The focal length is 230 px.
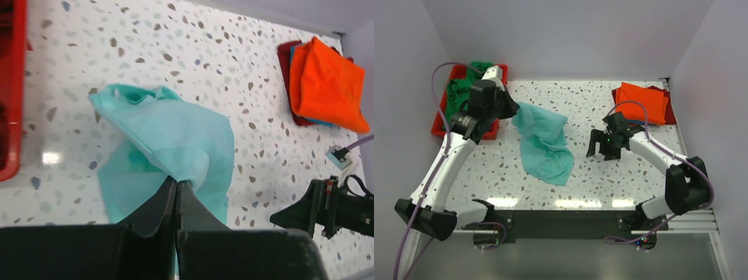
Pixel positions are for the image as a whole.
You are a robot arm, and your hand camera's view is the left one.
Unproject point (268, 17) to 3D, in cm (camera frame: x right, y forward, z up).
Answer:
(21.8, 63.4, 35.1)

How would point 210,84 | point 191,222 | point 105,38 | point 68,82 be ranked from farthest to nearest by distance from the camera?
point 210,84 > point 105,38 > point 68,82 > point 191,222

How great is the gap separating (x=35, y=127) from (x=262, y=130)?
47.1 cm

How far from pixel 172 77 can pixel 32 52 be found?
10.00 inches

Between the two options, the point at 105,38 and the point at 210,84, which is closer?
the point at 105,38

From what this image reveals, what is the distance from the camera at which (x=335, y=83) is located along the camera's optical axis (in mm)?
571

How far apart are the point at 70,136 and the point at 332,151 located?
0.450m

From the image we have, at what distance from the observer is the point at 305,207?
378 mm

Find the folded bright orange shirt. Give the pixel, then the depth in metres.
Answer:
(327, 82), 0.569 metres

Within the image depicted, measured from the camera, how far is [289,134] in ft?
1.948

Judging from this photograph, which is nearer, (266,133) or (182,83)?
(182,83)

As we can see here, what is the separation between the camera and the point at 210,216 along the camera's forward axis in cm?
8.2

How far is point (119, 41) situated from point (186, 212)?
45.4 cm

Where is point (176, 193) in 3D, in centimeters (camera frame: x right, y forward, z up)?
(-0.7, 11.1, -2.5)

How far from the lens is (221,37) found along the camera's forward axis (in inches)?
21.90

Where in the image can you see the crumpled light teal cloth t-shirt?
(175, 134)

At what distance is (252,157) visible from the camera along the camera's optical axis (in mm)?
536

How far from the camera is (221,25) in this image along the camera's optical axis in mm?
562

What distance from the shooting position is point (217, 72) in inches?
21.03
